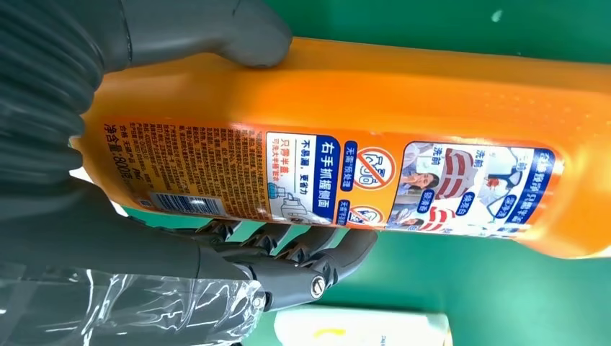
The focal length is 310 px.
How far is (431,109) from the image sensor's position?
0.11 m

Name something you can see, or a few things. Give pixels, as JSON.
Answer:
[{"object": "bottle", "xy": [374, 137]}]
